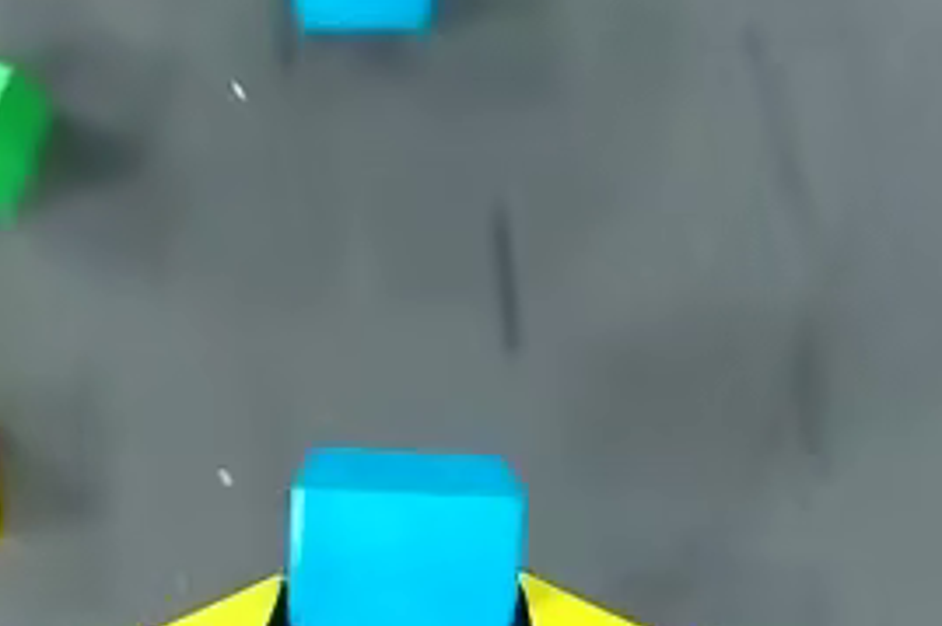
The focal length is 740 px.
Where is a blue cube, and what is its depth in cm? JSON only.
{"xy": [407, 543], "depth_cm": 8.7}
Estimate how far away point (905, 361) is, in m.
0.181
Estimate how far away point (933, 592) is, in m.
0.180
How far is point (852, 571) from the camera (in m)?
0.177
